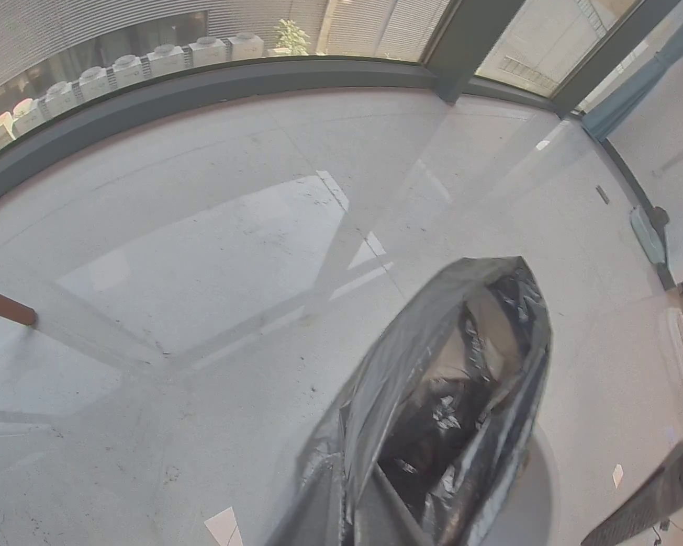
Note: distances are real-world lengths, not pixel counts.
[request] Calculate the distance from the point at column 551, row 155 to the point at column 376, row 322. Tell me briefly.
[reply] Around 1315 mm, point to point.
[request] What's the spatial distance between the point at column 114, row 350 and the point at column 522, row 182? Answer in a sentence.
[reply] I get 1121 mm.
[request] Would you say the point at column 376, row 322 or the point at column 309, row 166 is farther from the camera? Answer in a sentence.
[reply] The point at column 309, row 166 is the farther one.
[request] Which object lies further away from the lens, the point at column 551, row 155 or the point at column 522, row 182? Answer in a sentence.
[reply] The point at column 551, row 155 lies farther out.
